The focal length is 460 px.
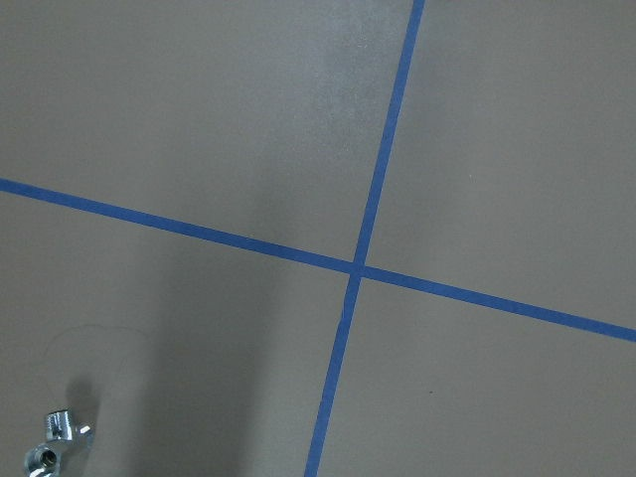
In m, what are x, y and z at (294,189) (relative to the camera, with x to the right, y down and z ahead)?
(-0.020, -0.041, 0.393)

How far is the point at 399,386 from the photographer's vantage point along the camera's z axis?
378mm

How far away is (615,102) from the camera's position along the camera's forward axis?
1.365 ft

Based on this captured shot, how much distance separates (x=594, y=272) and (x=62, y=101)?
0.48 meters

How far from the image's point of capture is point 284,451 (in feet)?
1.21

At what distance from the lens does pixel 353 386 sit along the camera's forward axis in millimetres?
377

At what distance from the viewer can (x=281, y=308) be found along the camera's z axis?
1.251ft

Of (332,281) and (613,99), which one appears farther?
(613,99)

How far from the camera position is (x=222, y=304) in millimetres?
380

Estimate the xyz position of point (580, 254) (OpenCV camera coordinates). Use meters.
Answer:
(0.228, 0.016, 0.398)

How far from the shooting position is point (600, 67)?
41.9 centimetres

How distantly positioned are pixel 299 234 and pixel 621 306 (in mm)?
285

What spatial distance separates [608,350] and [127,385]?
0.40 meters

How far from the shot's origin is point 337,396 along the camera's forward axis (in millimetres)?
375

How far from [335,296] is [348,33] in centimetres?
23.5

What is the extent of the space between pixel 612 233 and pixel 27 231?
500 mm

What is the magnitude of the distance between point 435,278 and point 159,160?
0.26 metres

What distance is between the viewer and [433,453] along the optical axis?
0.37 metres

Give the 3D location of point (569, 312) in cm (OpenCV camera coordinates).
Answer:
(21.6, 6.5, 39.2)

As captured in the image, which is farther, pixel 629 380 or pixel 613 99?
pixel 613 99
